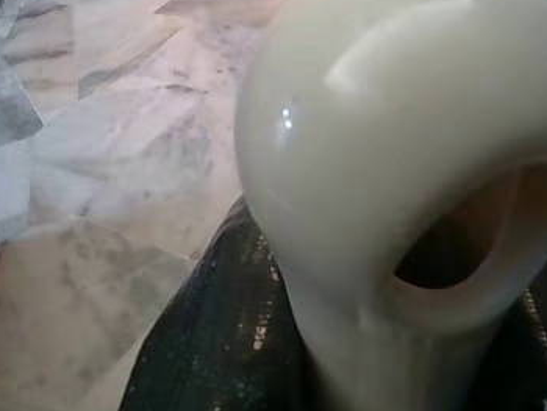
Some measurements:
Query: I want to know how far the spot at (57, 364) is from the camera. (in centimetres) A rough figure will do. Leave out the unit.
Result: 111
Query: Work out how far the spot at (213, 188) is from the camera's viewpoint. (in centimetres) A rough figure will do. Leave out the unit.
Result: 136
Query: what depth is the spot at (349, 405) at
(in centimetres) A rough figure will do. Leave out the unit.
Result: 7
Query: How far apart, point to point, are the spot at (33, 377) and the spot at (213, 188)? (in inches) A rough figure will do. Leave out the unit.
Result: 19
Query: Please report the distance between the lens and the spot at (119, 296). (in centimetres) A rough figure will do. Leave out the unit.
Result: 119
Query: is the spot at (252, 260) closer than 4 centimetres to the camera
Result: No.
